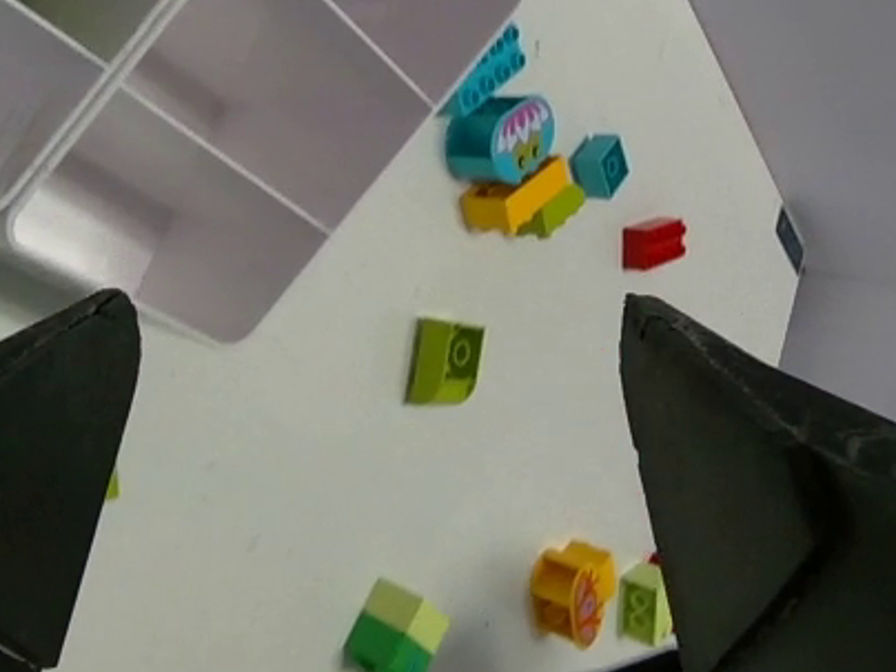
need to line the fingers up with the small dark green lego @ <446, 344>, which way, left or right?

right

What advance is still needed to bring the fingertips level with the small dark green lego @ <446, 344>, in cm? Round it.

16 centimetres

